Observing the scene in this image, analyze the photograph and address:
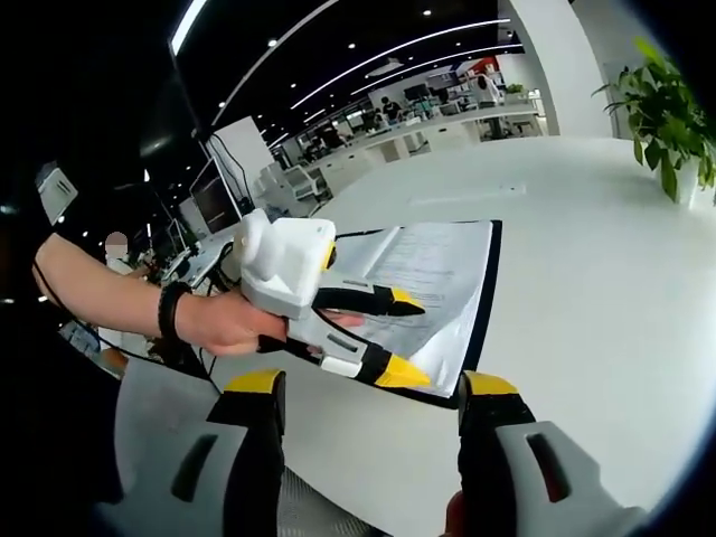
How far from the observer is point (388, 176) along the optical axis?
0.910 m

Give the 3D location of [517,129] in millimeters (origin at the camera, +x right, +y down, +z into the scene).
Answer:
(2581, -2486, 2889)

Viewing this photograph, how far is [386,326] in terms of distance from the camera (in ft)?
0.918

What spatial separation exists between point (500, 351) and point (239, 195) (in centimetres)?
477.8

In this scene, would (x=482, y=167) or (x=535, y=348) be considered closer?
(x=535, y=348)

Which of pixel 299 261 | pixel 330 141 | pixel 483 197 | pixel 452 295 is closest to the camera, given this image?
pixel 299 261

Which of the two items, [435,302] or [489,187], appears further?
[489,187]

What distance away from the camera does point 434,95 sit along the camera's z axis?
12.565ft

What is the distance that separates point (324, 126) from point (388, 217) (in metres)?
5.355

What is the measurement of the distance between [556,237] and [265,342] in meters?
0.407

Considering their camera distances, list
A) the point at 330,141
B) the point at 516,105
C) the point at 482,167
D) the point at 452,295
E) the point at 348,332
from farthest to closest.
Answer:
the point at 330,141
the point at 516,105
the point at 482,167
the point at 452,295
the point at 348,332

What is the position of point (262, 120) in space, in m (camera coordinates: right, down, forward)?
(-2.416, -3.535, 4.214)

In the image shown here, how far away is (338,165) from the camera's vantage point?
9.083 feet

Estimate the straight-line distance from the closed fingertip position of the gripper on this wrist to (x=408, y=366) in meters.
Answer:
0.077

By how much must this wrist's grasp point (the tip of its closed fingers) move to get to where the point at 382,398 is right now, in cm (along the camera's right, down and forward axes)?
(1.1, 6.6, 9.1)

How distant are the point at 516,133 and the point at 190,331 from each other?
4665mm

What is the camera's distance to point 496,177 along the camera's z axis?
0.508 metres

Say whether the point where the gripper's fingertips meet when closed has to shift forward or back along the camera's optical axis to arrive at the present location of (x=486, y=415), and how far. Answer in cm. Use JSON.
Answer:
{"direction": "back", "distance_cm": 5.6}

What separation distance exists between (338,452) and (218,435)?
7.22 inches

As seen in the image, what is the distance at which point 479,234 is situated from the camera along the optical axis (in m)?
0.351

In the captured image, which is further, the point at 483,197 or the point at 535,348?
the point at 483,197

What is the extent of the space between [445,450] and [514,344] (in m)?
0.122

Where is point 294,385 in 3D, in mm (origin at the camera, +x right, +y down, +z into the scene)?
(-95, 147, 276)

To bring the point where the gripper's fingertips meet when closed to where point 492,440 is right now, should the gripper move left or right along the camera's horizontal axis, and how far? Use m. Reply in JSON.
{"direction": "right", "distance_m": 0.038}

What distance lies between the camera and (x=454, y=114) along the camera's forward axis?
8.774 feet

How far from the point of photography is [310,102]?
4.347m

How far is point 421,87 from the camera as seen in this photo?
404.1 cm
